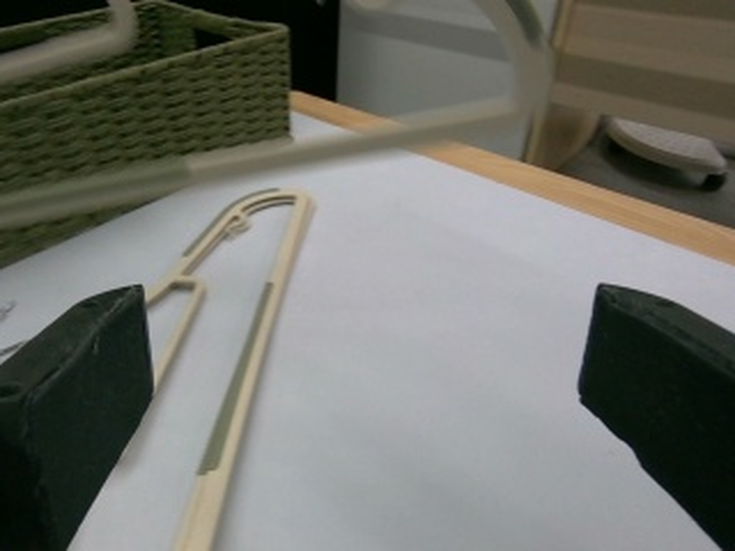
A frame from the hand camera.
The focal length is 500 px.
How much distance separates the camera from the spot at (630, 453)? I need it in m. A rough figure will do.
0.27 meters
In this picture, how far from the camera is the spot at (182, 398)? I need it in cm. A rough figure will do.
29 centimeters
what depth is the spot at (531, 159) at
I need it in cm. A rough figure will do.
156 centimeters
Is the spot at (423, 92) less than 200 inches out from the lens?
yes
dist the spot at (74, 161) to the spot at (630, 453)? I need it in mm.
430 millimeters
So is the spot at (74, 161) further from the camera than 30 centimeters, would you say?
yes
